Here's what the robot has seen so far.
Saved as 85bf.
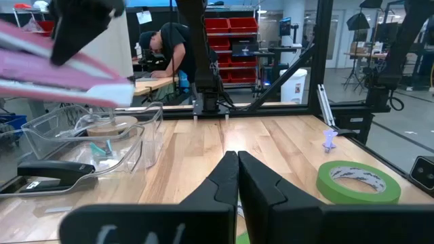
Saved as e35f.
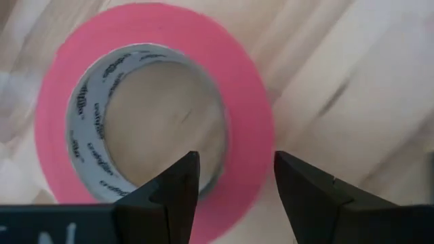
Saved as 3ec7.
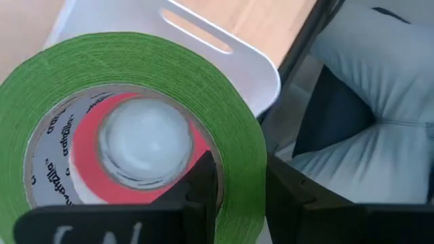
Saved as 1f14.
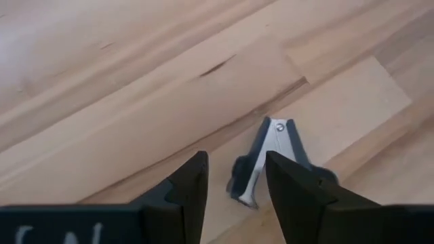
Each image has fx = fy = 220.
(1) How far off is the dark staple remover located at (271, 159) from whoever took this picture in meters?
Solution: 0.094
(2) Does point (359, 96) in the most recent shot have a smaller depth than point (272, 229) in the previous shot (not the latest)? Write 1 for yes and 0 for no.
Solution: 0
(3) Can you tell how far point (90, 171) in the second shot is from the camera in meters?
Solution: 0.114
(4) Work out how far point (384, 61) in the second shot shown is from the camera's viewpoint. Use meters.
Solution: 0.099
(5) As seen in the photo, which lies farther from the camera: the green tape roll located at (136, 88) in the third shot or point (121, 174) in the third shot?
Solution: point (121, 174) in the third shot
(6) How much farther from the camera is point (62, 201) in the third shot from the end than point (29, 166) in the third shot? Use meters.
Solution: 0.022
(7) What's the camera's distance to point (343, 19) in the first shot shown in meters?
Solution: 4.088
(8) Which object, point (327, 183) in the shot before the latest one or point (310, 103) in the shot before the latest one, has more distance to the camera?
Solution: point (310, 103) in the shot before the latest one
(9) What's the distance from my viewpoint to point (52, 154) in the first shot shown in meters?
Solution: 0.503
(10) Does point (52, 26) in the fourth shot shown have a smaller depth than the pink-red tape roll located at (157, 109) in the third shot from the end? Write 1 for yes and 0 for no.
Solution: 0
